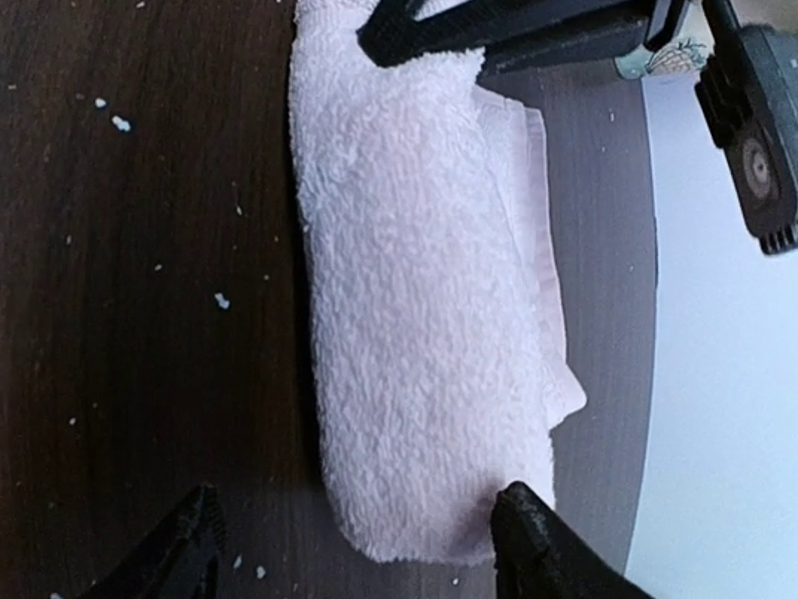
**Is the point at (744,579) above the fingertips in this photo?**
no

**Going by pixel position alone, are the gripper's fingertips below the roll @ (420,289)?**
yes

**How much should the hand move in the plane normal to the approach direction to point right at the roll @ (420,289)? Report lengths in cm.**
1.3 to the right; 3.3 up

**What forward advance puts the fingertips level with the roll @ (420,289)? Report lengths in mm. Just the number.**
35

